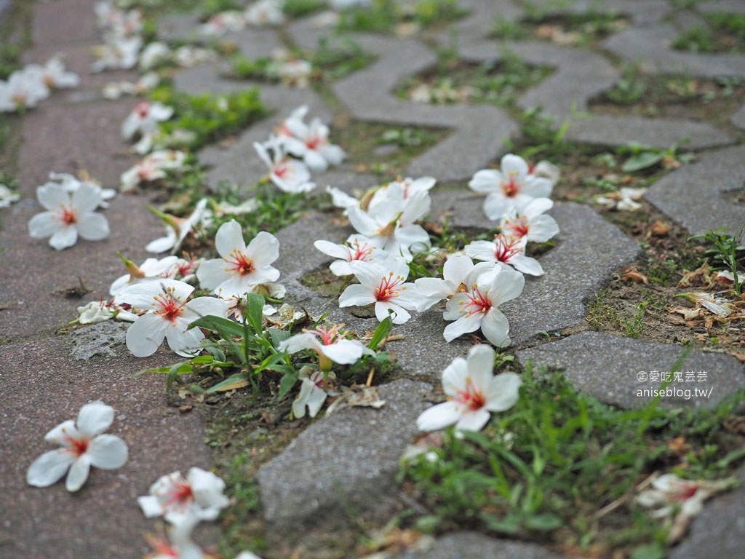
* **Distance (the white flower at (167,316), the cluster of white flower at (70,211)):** 161 millimeters.
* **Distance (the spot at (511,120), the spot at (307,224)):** 190 millimeters.
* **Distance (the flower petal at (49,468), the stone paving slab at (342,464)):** 126 millimeters.
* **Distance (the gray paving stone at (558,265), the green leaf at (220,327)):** 184 millimeters.
